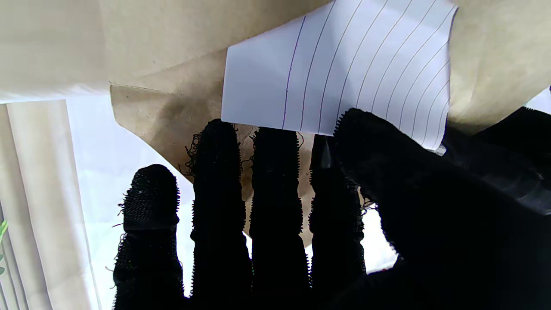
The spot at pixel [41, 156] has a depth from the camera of 16.0 inches.
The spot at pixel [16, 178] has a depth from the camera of 15.7 inches.
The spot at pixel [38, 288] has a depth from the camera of 17.3 inches.
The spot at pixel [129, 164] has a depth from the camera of 18.0 inches.
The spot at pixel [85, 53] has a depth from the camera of 15.8 inches.
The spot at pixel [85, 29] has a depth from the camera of 15.5 inches.
